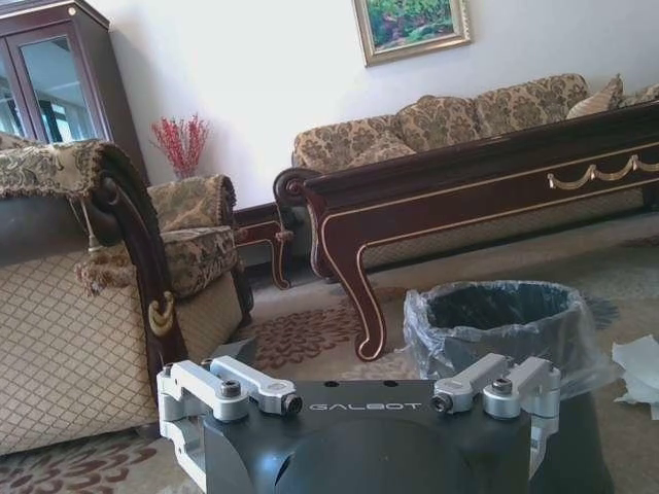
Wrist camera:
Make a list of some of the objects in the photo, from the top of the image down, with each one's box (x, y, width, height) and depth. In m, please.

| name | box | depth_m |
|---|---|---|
| framed painting | [353, 0, 118, 66] | 2.909 |
| wooden glass cabinet | [0, 0, 147, 181] | 2.585 |
| floral upholstered sofa | [274, 74, 385, 194] | 2.716 |
| striped cushion | [567, 74, 56, 45] | 2.237 |
| dark wooden coffee table | [302, 101, 357, 260] | 1.034 |
| red flower bouquet | [151, 114, 59, 65] | 2.903 |
| patterned armchair | [0, 135, 252, 320] | 0.715 |
| wooden side table | [234, 203, 59, 87] | 2.266 |
| black trash can | [404, 281, 214, 213] | 0.474 |

